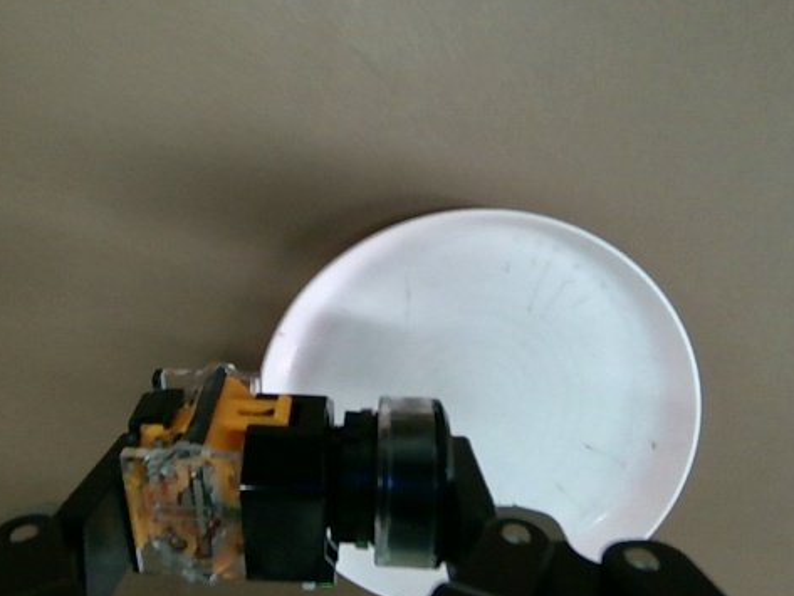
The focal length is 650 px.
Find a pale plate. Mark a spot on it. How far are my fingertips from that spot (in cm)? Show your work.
Where the fingertips would meet: pixel (299, 464), depth ~ 16.4 cm
Pale plate: pixel (507, 316), depth ~ 28.0 cm
Forward = object depth - fingertip depth = 28.0 - 16.4 = 11.6 cm
Right of the fingertips ~ 8.2 cm
Down from the fingertips ~ -2.2 cm
Straight-line distance = sqrt(forward**2 + right**2 + down**2) = sqrt(11.6**2 + 8.2**2 + (-2.2)**2) = 14.4 cm
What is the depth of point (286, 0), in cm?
25.9
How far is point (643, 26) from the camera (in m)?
0.257
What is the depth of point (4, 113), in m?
0.271
